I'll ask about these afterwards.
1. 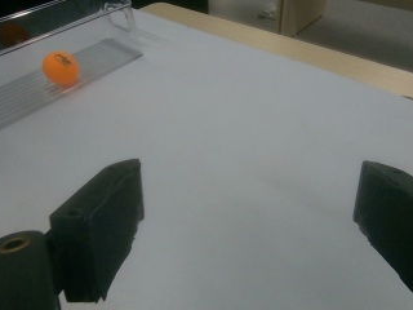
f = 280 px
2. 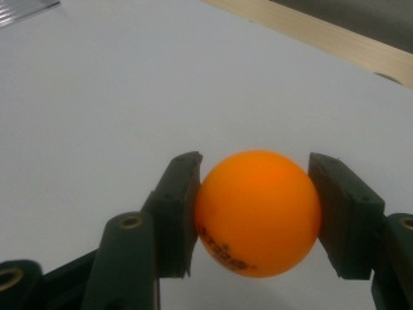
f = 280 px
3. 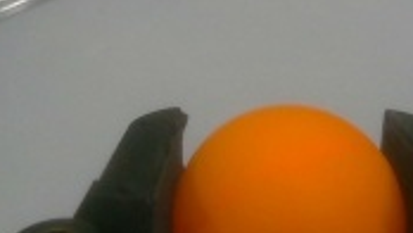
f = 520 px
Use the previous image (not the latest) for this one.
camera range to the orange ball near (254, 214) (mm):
70
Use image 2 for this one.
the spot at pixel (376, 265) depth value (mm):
66
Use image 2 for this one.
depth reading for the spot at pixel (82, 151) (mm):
205
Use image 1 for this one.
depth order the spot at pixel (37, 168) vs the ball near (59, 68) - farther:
ball near (59, 68)
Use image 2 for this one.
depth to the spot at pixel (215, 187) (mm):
78
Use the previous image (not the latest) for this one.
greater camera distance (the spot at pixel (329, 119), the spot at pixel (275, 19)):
spot at pixel (275, 19)
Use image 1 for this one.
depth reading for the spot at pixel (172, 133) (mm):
299
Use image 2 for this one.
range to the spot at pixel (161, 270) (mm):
73
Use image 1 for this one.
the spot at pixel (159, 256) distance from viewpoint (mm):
209
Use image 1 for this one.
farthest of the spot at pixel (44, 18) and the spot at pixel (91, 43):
spot at pixel (91, 43)
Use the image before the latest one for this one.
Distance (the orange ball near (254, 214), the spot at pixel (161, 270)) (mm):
28
